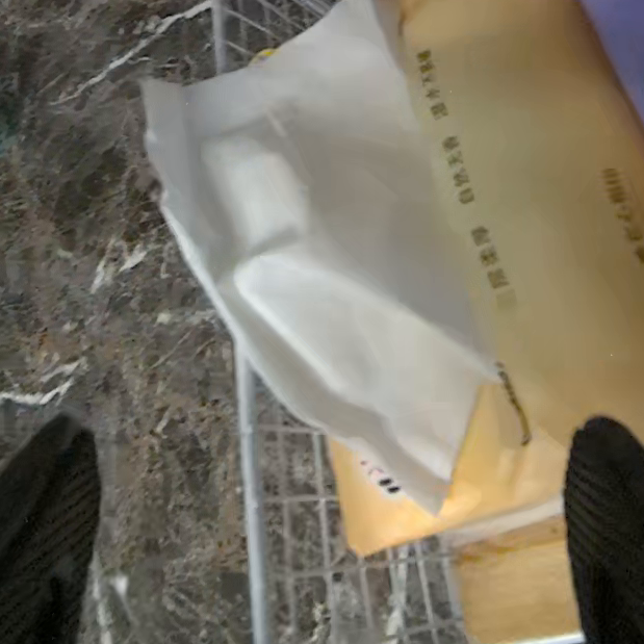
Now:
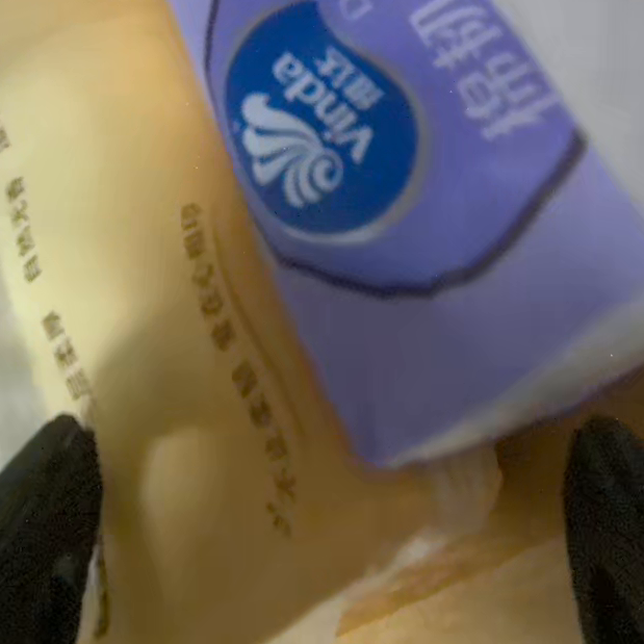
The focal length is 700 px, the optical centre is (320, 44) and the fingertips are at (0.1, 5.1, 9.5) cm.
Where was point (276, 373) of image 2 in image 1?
out of view
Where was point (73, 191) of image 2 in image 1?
[506, 149]
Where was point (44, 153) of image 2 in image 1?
[479, 122]
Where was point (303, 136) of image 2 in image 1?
out of view
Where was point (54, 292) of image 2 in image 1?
[485, 213]
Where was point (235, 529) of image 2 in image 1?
out of view
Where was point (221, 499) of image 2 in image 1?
[642, 356]
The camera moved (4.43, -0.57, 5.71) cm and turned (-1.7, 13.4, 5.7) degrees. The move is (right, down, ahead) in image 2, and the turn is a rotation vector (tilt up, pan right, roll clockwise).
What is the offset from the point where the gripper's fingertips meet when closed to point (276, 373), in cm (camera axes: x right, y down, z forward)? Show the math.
Match in image 1: out of view, so can't triangulate
Depth by eye ≈ 8.2 cm
Right of the camera ≈ -0.5 cm
Down from the camera ≈ 3.6 cm
From the fingertips = (right, down, depth) - fingertips = (-0.5, 3.6, 8.2) - (0.1, 5.1, 9.5) = (-0.6, -1.5, -1.3) cm
If I closed now, would that point be between the fingertips? no
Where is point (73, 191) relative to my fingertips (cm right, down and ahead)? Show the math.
Match in image 1: (506, 149)
Lens distortion: small
With the camera's turn undone = (506, 149) rotated by (1.7, -13.4, -5.7) degrees = (346, 114)
Disparity in x = 346 - 73 = 273 px
Pixels from centre = 346 - 320 = 26 px
Depth = (focal length × move right - pixels from centre × move ahead) / disparity = (700 × 4.43 - 26 × 5.71) / 273 = (3101 - 148.46) / 273 = 2952.54 / 273 = 10.8 cm
Right of the camera ≈ -3.8 cm
Down from the camera ≈ 2.1 cm
From the fingertips = (right, down, depth) - fingertips = (-3.8, 2.1, 10.8) - (0.1, 5.1, 9.5) = (-3.9, -3.0, 1.3) cm
If I closed now, would that point be between the fingertips? no
